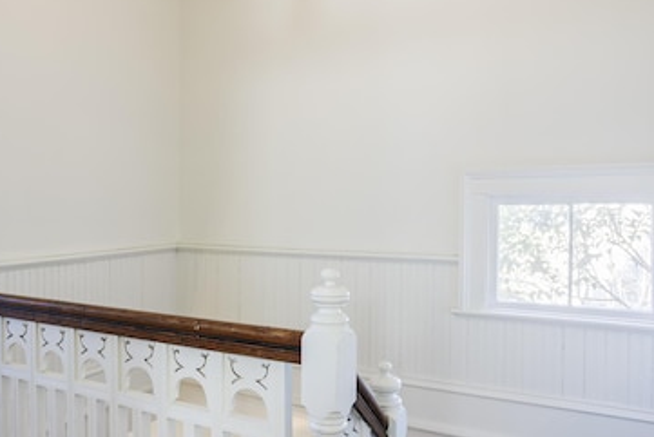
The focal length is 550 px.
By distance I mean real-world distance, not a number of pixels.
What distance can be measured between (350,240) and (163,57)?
1861mm

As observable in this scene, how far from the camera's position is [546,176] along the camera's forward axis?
2.85 m

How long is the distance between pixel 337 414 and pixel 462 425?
5.95 feet

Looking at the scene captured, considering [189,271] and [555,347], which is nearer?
[555,347]

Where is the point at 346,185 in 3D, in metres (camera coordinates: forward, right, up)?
(3.37, 0.11, 0.20)

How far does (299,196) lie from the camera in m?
3.52

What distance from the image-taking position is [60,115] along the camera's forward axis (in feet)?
9.89

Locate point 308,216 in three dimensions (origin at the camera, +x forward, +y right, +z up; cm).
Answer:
(349, -12, 1)

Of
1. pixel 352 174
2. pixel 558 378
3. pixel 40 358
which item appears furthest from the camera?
pixel 352 174

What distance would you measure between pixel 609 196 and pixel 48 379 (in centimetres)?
262

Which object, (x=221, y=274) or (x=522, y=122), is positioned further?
(x=221, y=274)

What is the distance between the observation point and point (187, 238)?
3.92m

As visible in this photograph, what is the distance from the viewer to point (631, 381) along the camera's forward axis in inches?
107

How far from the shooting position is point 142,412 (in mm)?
1827

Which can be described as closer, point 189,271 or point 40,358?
point 40,358

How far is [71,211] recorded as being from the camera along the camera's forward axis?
10.1 ft

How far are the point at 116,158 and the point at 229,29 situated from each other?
1.18 m

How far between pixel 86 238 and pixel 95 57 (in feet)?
3.60

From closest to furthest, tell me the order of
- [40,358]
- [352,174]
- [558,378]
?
[40,358]
[558,378]
[352,174]

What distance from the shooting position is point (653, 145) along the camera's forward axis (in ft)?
8.79

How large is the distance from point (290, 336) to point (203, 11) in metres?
3.02

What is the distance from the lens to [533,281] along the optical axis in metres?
2.96

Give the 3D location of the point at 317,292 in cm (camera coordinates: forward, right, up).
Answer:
(146, -3, -20)
